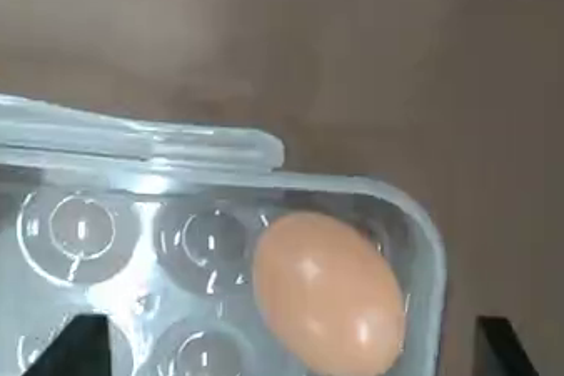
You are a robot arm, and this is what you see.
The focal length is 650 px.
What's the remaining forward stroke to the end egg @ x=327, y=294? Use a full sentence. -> The approach depth from the fingertips to the end egg @ x=327, y=294 is about 1.4 inches.
